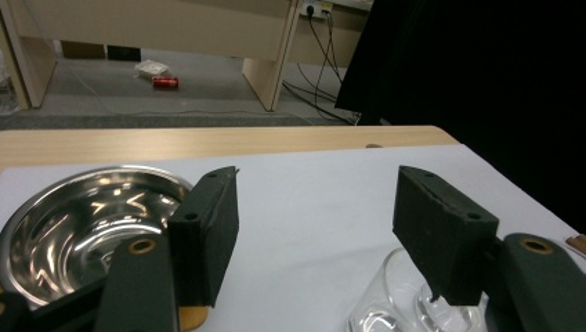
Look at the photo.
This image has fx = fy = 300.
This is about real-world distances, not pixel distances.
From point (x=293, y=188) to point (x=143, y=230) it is 18 cm.
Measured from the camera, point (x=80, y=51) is 182 cm away.
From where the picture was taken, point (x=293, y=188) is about 38 cm away.
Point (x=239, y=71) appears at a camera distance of 229 cm.
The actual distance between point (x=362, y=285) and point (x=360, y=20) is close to 171 cm.
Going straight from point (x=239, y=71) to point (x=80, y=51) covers 101 cm.
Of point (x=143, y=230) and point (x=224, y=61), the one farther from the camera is point (x=224, y=61).
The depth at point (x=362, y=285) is 29 cm.
